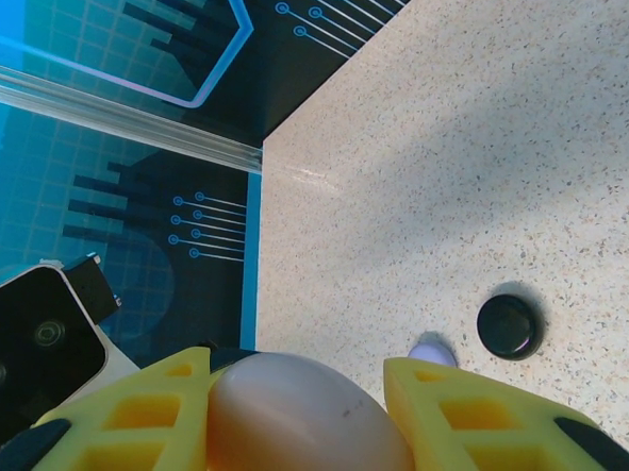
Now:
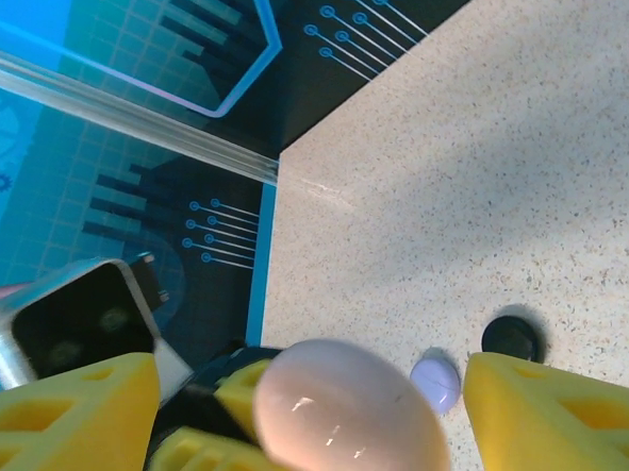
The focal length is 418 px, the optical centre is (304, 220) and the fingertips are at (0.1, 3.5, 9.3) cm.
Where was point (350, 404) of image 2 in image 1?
[295, 427]
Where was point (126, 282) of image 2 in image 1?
[67, 287]
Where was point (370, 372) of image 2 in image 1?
[321, 389]
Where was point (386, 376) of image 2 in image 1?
[337, 391]
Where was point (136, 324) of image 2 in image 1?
[83, 335]
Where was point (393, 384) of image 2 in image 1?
[343, 398]
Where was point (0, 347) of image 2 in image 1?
out of view
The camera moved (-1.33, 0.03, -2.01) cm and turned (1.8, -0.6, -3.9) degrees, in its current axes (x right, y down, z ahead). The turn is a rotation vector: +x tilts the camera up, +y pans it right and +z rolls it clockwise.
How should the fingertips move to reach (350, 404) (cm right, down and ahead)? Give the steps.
In image 1: (295, 427)
Lens distortion: small
Corrected for the turn = (295, 427) rotated by (-1.8, 0.6, 3.9) degrees = (285, 443)
Shift in x = 285 - 350 = -65 px
Pixels from centre = 285 - 304 = -19 px
Depth = (focal length · move right - pixels from centre · move ahead) / shift = (418 · (-1.33) - (-19) · (-2.01)) / (-65) = (-555.94 - 38.19) / (-65) = -594.13 / (-65) = 9.1 cm
Right of the camera = (x - centre x) · depth / focal length = (350 - 304) · 9.1 / 418 = 1.0 cm
Down from the camera = (y - centre y) · depth / focal length = (404 - 220) · 9.1 / 418 = 4.0 cm
From the fingertips = (right, down, depth) - fingertips = (1.0, 4.0, 9.1) - (0.1, 3.5, 9.3) = (0.9, 0.5, -0.2) cm
If I closed now, would that point be between the fingertips? yes
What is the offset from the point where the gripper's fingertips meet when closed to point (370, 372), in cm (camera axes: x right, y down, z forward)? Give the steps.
In image 1: (321, 389)
Lens distortion: small
Corrected for the turn = (321, 389) rotated by (-1.8, 0.6, 3.9) degrees = (313, 405)
Shift in x = 313 - 370 = -57 px
Pixels from centre = 313 - 304 = 9 px
Depth = (focal length · move right - pixels from centre · move ahead) / shift = (418 · (-1.33) - 9 · (-2.01)) / (-57) = (-555.94 - (-18.09)) / (-57) = -537.85 / (-57) = 9.4 cm
Right of the camera = (x - centre x) · depth / focal length = (370 - 304) · 9.4 / 418 = 1.5 cm
Down from the camera = (y - centre y) · depth / focal length = (372 - 220) · 9.4 / 418 = 3.4 cm
From the fingertips = (right, down, depth) - fingertips = (1.5, 3.4, 9.4) - (0.1, 3.5, 9.3) = (1.4, -0.1, 0.1) cm
If I closed now, would that point be between the fingertips? yes
